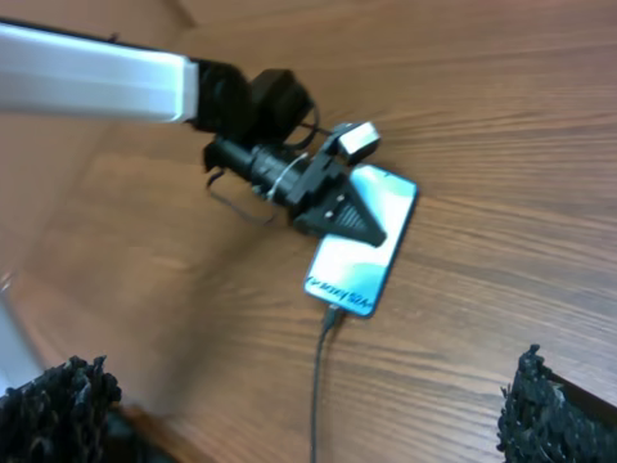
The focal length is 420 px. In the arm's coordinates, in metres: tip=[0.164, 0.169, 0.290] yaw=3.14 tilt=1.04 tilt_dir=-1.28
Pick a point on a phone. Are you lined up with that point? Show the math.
Phone: pixel (348, 270)
Spot straight below the gripper: (480, 451)
Error right in the picture: about -0.097 m
Error up in the picture: about 0.171 m
Picture right, in the arm's axes = (cos(yaw), sin(yaw)) = (cos(3.14), sin(3.14)) = (-1.000, 0.002)
Picture up, in the arm's axes = (-sin(yaw), cos(yaw)) = (-0.002, -1.000)
Move = error right * picture right + error up * picture up = -0.097 * (-1.000, 0.002) + 0.171 * (-0.002, -1.000) = (0.097, -0.171) m
New position = tip + move = (0.164, 0.169) + (0.097, -0.171) = (0.261, -0.002) m
Length of the move = sqrt(0.097^2 + (-0.171)^2) = 0.197 m
Lined up (within 0.02 m)? 0.197 >= 0.02, so no
